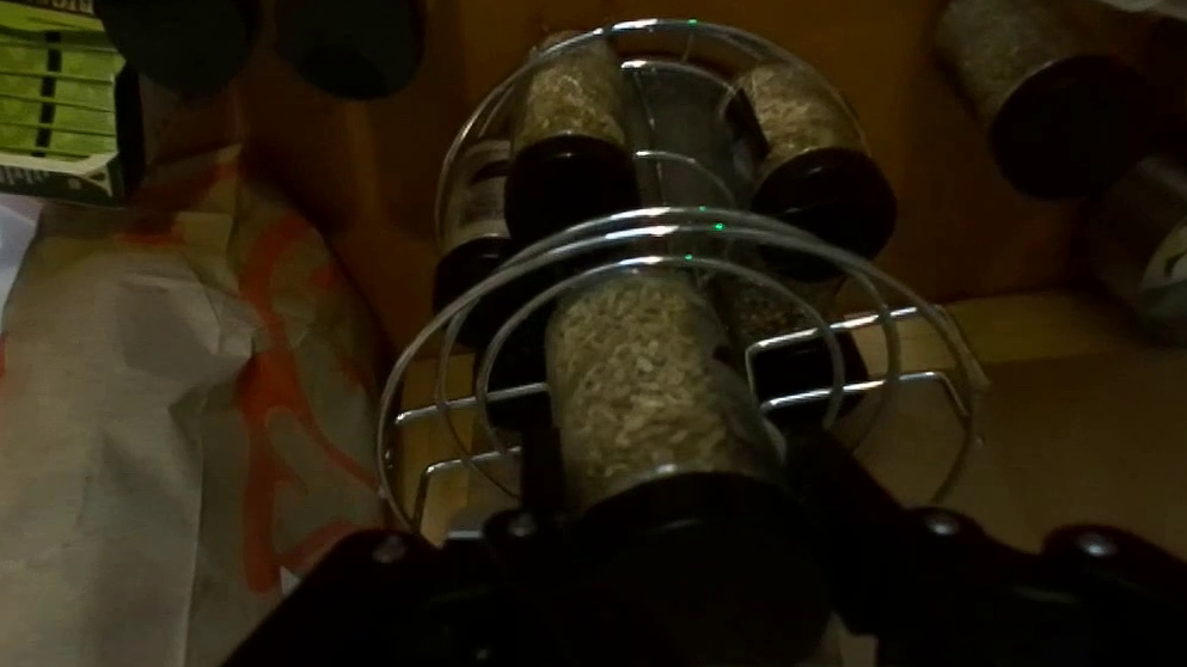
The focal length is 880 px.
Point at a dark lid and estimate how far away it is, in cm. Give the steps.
Location: (353, 5)
Edge pixels: (276, 13), (424, 25)
Apparent span = sqrt((424 - 276)**2 + (25 - 13)**2) = 148 px
Actual span ~ 4.4 cm
Depth = focal length * actual span / apparent span = 880 * 4.4 / 148 = 26.2 cm
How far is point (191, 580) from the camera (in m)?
0.26
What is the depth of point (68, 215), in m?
0.36
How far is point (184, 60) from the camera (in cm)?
27.0
